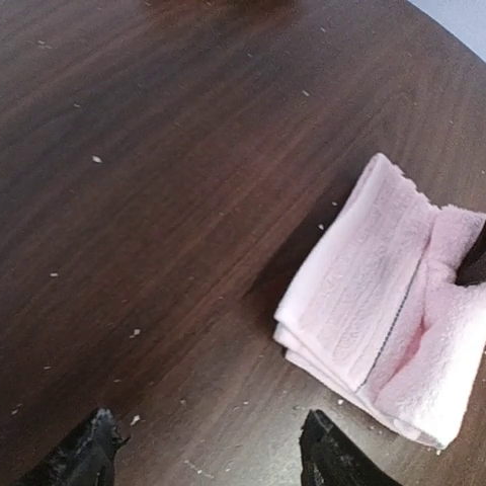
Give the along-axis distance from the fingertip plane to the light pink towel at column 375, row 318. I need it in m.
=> 0.086
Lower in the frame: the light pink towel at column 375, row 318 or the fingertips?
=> the fingertips
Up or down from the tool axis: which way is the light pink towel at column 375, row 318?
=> down
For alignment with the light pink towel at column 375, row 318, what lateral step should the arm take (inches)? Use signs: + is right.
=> 3.9
